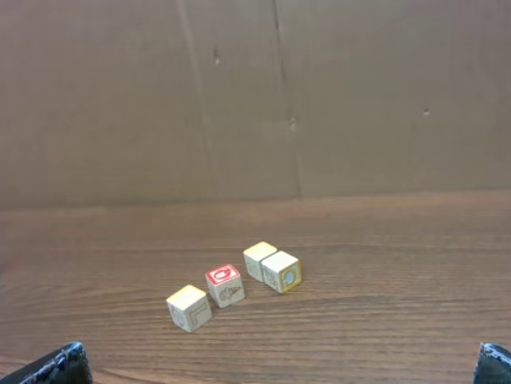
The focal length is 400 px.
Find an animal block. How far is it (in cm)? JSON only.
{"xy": [281, 269], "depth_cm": 41.9}
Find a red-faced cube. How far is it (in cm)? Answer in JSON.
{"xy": [224, 281], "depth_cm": 41.4}
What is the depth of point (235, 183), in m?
0.68
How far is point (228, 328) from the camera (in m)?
0.39
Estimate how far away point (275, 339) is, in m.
0.37
